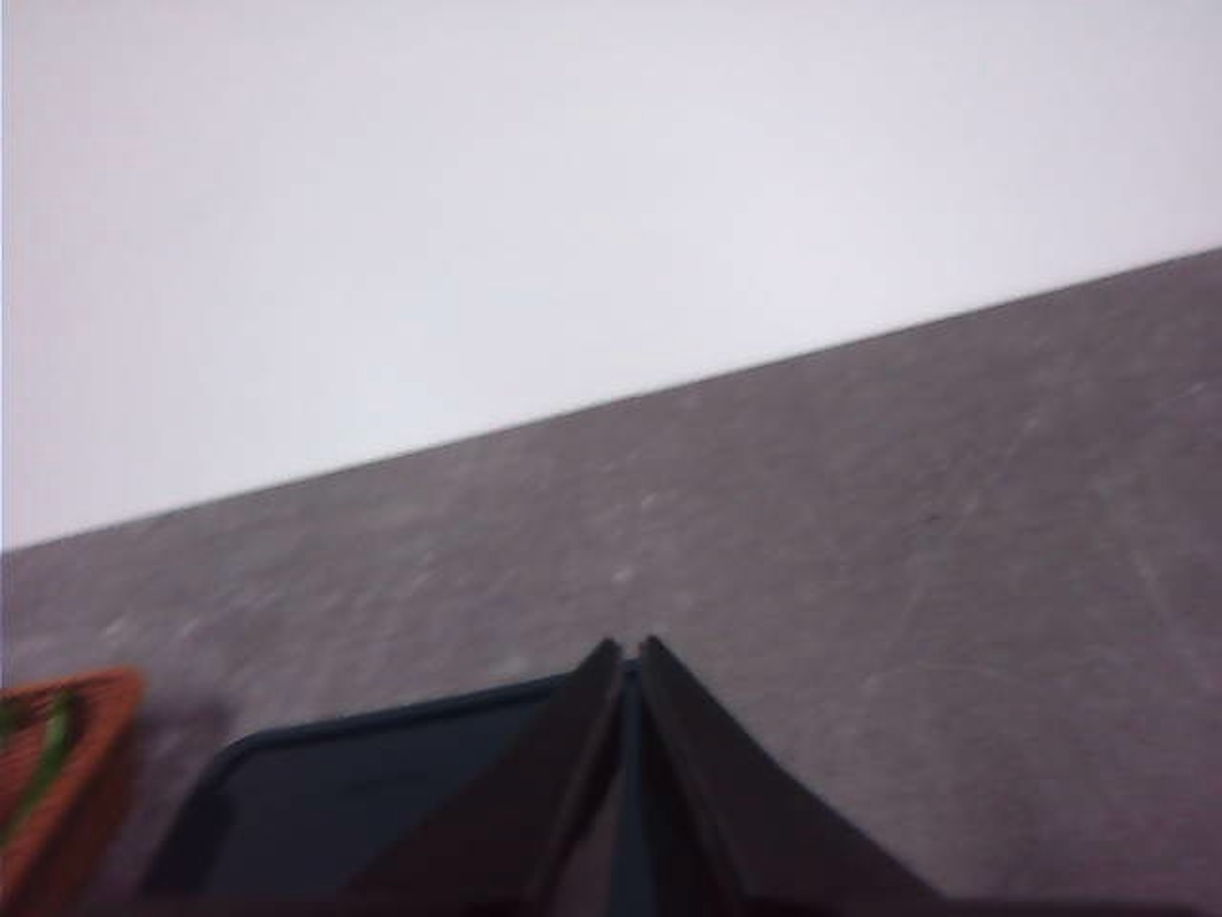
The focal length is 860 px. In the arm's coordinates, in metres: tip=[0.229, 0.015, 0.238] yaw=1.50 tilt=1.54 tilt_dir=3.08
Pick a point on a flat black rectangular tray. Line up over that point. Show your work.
Flat black rectangular tray: pixel (365, 812)
Going straight down, the gripper lands: below the image
Offset right in the image: about -0.196 m
Offset up in the image: about 0.214 m
Image right, in the arm's axes = (cos(yaw), sin(yaw)) = (cos(1.50), sin(1.50)) = (0.071, 0.997)
Image up, in the arm's axes = (-sin(yaw), cos(yaw)) = (-0.997, 0.071)
Move = offset right * image right + offset up * image up = -0.196 * (0.071, 0.997) + 0.214 * (-0.997, 0.071) = (-0.227, -0.180) m
New position = tip + move = (0.229, 0.015) + (-0.227, -0.180) = (0.002, -0.165) m
Length of the move = sqrt((-0.227)^2 + (-0.180)^2) = 0.290 m
Lined up before moving (within 0.02 m)? 0.290 >= 0.02, so no
